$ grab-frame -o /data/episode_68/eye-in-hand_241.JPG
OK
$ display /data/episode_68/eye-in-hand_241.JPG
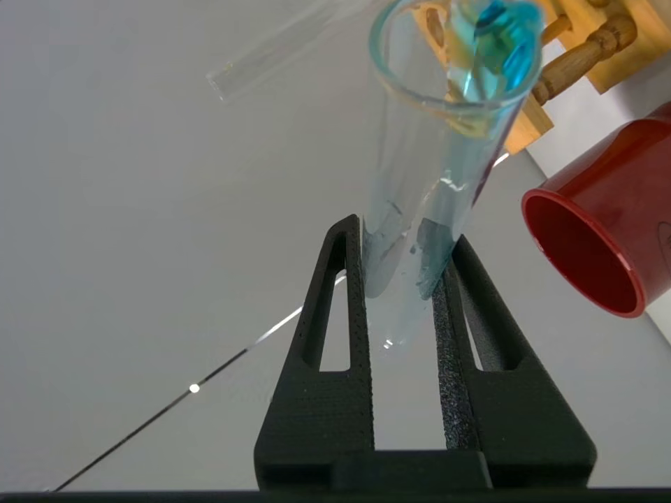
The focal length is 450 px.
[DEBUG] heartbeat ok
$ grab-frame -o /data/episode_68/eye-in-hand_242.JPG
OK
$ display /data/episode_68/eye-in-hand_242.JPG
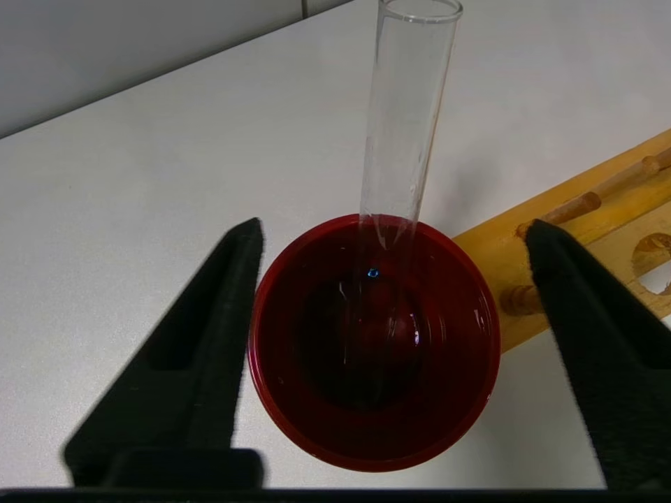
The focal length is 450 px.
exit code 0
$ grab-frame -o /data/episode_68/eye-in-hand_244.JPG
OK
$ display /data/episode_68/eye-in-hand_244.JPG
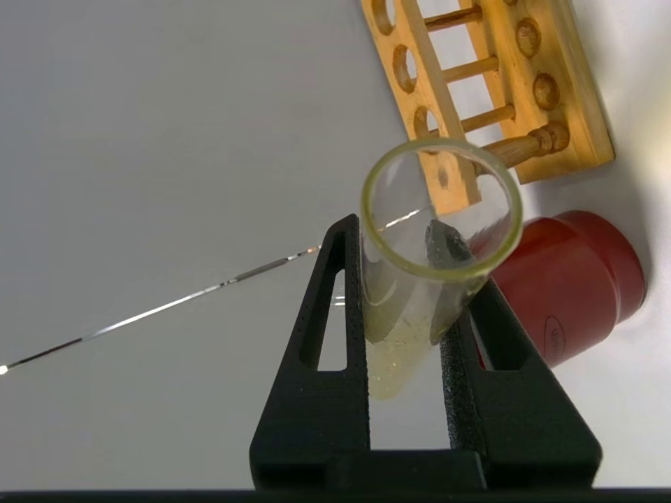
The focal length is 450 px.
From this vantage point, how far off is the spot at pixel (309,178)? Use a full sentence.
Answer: The camera sees the spot at pixel (309,178) at a depth of 414 mm.
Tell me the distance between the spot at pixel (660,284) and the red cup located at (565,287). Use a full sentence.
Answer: The direct distance between the spot at pixel (660,284) and the red cup located at (565,287) works out to 57 mm.
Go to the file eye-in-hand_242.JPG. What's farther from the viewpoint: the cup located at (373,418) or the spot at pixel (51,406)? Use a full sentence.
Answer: Out of the cup located at (373,418) and the spot at pixel (51,406), the one further from the camera is the spot at pixel (51,406).
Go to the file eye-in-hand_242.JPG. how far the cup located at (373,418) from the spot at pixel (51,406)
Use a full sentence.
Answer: From the cup located at (373,418) to the spot at pixel (51,406) it is 166 mm.
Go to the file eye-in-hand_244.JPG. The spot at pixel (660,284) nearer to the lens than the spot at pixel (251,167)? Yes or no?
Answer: yes
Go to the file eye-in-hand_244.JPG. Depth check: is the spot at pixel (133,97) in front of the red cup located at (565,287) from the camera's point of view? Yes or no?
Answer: no
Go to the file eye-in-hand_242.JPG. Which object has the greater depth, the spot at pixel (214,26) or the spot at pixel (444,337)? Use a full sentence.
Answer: Between the spot at pixel (214,26) and the spot at pixel (444,337), the one lying at greater depth is the spot at pixel (214,26).
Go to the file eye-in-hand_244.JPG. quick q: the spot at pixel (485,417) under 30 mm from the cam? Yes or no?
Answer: no
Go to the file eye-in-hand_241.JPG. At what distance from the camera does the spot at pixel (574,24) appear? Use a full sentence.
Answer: Relative to the camera, the spot at pixel (574,24) sits at a depth of 234 mm.
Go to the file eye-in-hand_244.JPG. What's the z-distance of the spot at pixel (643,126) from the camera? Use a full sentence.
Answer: The camera is separated from the spot at pixel (643,126) by 201 mm.
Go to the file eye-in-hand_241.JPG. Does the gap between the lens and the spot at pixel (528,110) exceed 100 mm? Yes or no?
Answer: yes
